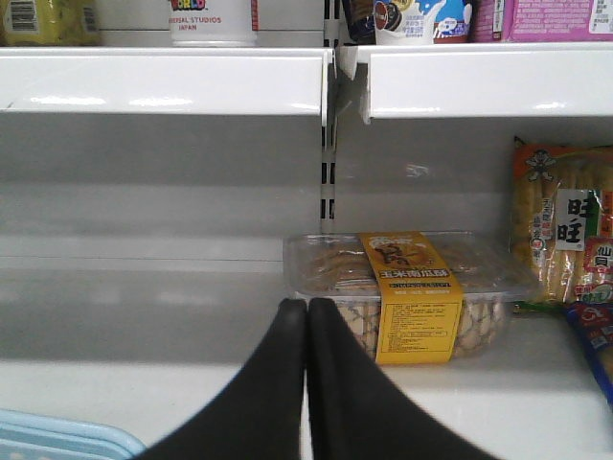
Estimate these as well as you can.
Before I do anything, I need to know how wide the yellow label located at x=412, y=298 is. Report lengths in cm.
7.3 cm

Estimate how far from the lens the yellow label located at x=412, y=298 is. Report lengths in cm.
41.9 cm

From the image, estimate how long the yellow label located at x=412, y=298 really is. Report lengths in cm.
14.5 cm

